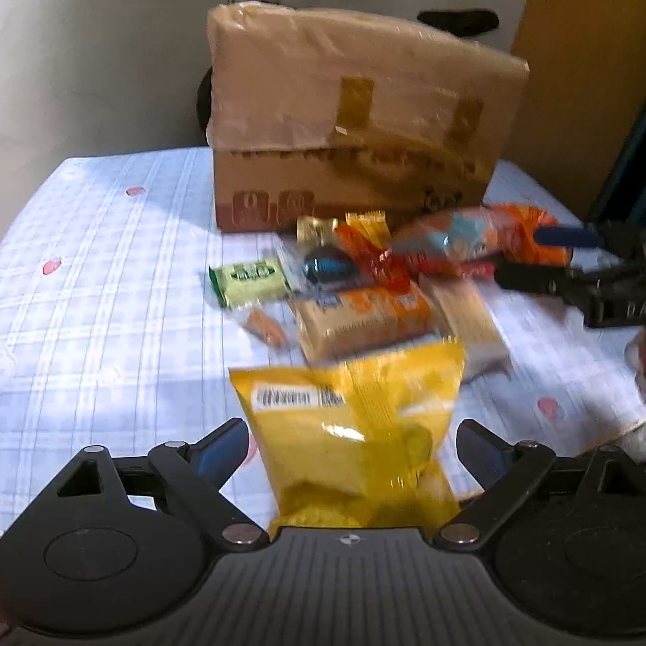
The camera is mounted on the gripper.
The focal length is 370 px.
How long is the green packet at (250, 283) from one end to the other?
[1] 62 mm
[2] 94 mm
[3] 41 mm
1
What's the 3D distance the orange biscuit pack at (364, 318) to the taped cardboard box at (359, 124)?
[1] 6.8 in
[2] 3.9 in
1
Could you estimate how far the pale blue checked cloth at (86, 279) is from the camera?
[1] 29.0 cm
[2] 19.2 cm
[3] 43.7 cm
1
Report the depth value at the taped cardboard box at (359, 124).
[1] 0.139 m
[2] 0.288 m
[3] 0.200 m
2
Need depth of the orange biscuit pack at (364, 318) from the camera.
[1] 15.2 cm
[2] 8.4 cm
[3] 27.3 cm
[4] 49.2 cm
3
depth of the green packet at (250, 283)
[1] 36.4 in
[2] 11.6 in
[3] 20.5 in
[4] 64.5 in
2
